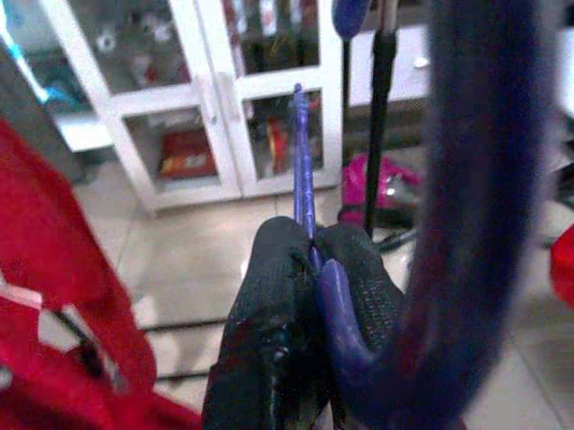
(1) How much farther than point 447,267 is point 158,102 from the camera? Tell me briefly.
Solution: 95.7 cm behind.
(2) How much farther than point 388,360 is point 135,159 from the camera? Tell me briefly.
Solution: 106.5 cm behind.
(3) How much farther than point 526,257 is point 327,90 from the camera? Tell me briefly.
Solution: 97.1 cm behind.
